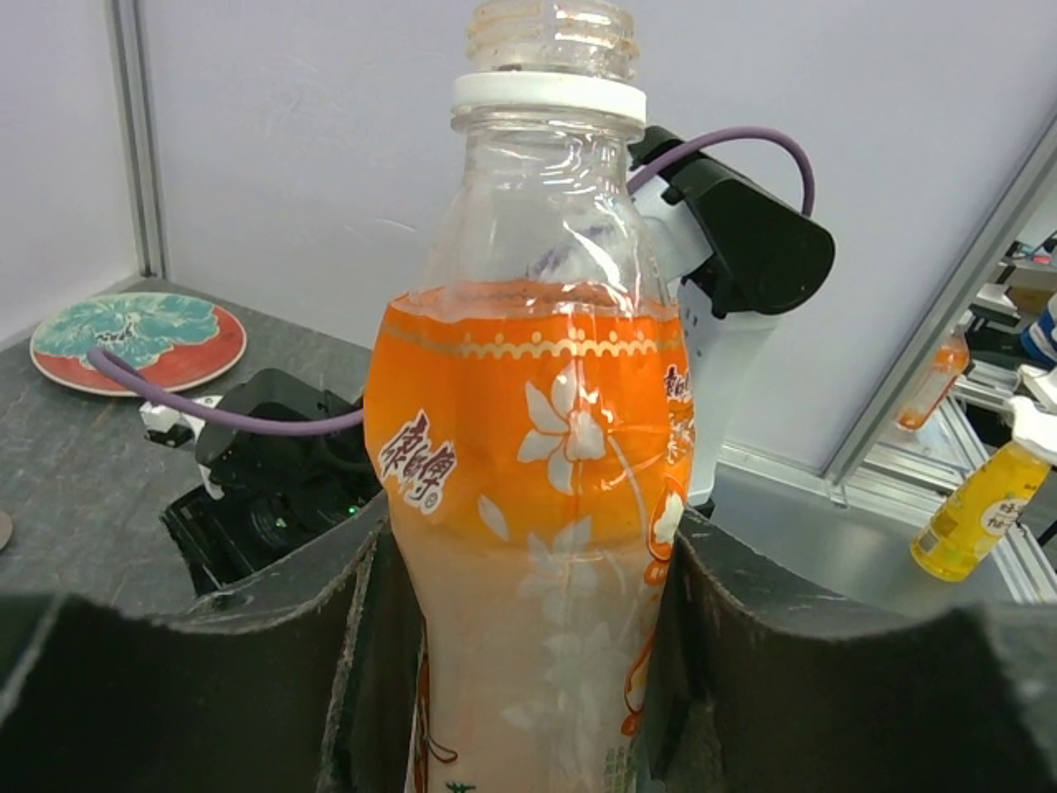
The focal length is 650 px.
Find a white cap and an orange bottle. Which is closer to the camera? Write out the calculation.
White cap: at (1033, 425), depth ≈ 67.6 cm
Orange bottle: at (955, 359), depth ≈ 98.1 cm
Comparison: 67.6 < 98.1
Closer: white cap
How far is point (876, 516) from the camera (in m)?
0.842
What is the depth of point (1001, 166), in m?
0.652
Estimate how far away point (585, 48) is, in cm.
9.0
